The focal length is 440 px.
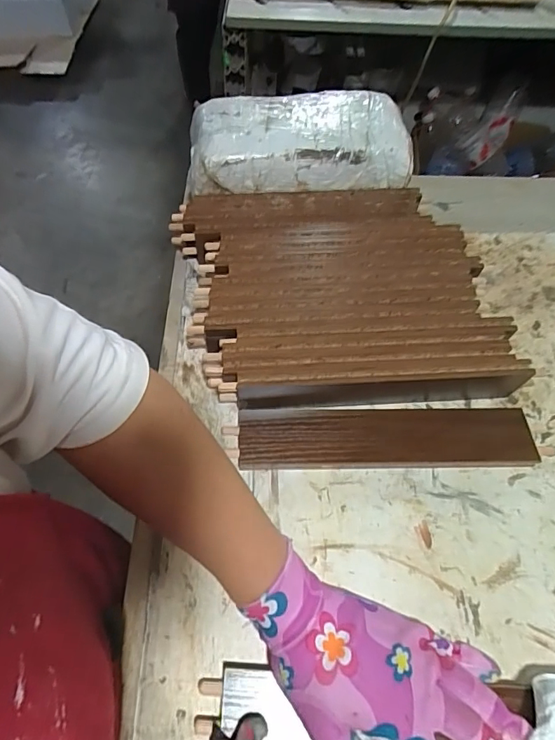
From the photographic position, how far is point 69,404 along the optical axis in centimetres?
21.9

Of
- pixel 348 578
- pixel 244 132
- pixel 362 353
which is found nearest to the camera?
pixel 348 578

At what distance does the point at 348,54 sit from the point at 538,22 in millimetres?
374

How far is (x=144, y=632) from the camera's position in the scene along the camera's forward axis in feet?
1.074

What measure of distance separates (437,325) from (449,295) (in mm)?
40

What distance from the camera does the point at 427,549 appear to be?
0.372 meters

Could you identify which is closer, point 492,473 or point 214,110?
point 492,473

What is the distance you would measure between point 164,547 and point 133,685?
3.52 inches

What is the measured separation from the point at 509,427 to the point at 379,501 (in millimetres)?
138

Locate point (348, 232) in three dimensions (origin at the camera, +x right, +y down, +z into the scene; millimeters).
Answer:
(75, -148, 469)

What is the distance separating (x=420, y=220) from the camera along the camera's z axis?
485mm

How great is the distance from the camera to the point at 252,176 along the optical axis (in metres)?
0.468

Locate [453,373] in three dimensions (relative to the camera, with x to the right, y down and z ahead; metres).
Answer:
(0.151, 0.001, 0.395)

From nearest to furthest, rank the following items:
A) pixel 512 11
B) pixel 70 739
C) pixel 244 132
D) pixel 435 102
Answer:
pixel 70 739
pixel 244 132
pixel 512 11
pixel 435 102

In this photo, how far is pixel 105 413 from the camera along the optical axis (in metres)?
0.232

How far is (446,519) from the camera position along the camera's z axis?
384 millimetres

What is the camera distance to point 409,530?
0.377 metres

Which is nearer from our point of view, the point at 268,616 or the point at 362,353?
the point at 268,616

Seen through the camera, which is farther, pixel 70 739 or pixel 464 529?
pixel 464 529

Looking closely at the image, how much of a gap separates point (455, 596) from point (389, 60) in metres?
1.150

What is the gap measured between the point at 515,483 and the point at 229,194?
0.401 meters

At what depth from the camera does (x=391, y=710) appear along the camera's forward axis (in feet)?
0.906

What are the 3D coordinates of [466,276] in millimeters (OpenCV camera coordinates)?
(187, -94, 448)
